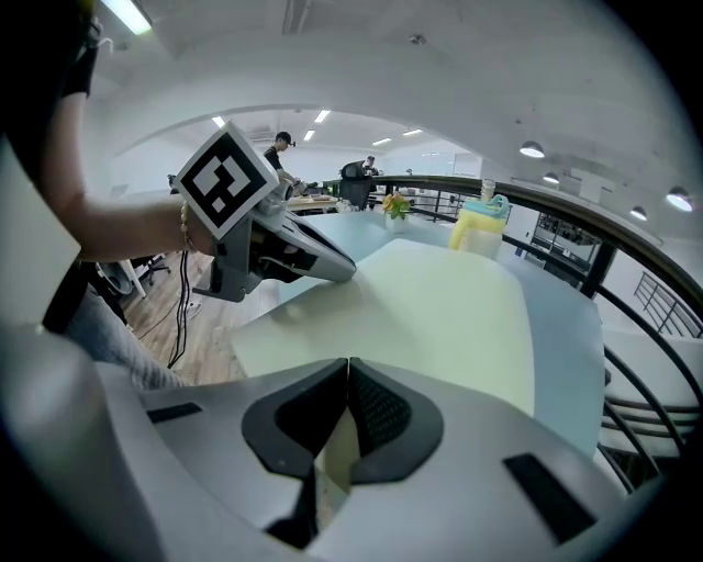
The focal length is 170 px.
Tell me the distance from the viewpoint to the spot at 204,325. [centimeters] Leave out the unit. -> 104
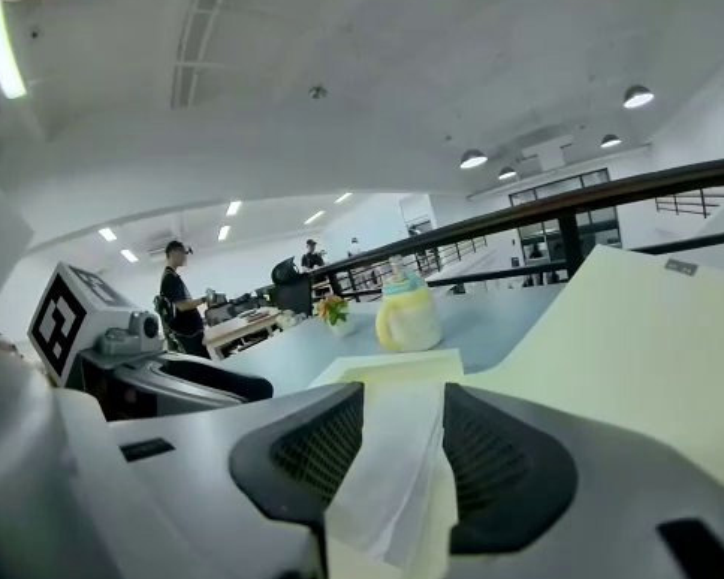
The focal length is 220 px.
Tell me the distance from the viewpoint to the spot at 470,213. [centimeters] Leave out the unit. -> 627
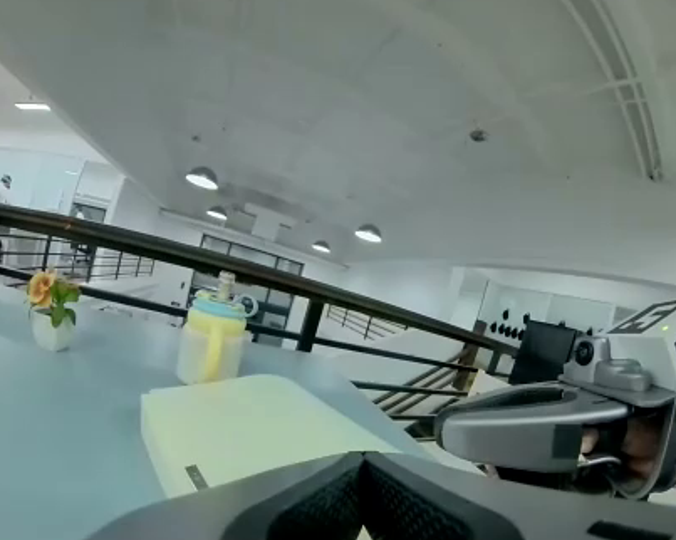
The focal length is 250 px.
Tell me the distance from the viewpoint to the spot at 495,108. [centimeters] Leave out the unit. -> 246
